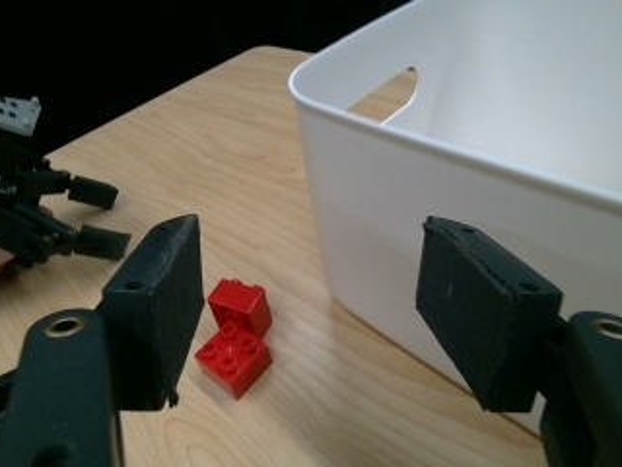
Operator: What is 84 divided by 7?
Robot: 84 divided by 7 is 12.
Operator: Depth comparison between the bin wall at (451, 185) and pixel (263, 86): which is farther?
Robot: pixel (263, 86)
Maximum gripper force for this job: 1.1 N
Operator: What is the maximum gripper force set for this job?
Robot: 1.1 N
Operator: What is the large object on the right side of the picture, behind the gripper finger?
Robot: A white plastic bin
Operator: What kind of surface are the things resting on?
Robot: A light wood-look tabletop
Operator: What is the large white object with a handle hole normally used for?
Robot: It is normally used for storing or carrying things.
